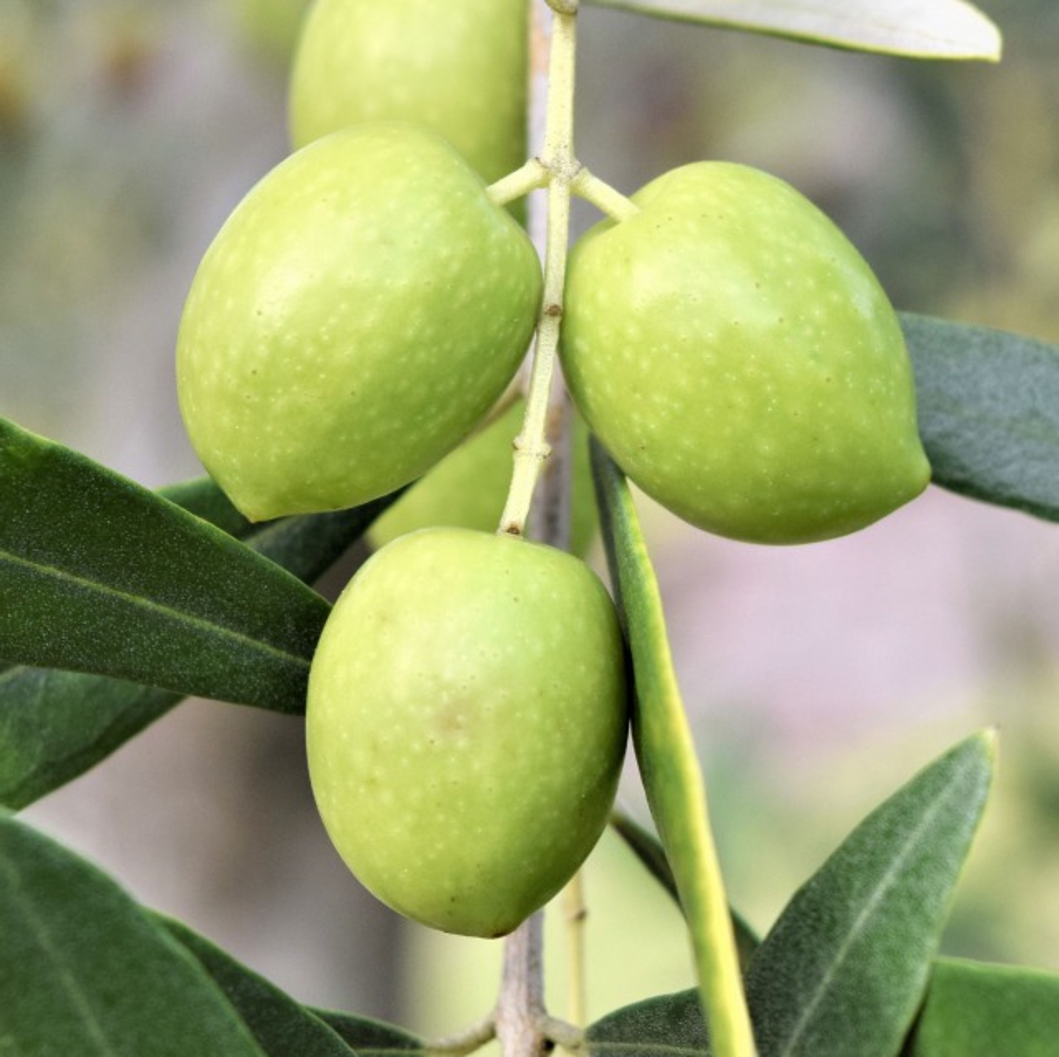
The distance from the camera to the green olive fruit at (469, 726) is 5.0 inches.
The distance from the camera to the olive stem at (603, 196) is 5.6 inches.
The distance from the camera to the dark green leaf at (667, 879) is 6.6 inches.
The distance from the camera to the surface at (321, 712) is 5.2 inches.
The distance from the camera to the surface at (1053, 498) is 6.1 inches.
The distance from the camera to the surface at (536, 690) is 5.1 inches.
